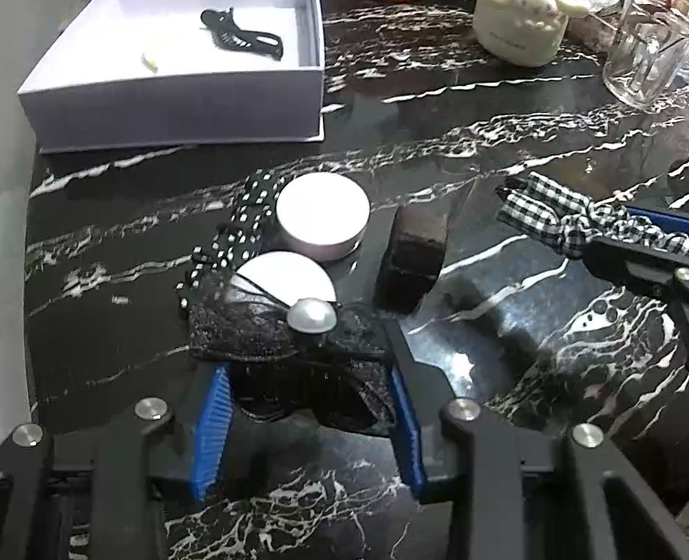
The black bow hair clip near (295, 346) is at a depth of 0.10 m.
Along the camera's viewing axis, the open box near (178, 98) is 0.24 m out.
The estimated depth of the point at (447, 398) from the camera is 0.09 m.
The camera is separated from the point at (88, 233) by 0.23 m.
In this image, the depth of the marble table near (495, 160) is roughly 0.29 m.
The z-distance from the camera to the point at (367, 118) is 0.30 m.
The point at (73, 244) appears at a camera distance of 0.22 m.
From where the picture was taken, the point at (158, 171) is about 0.26 m away.
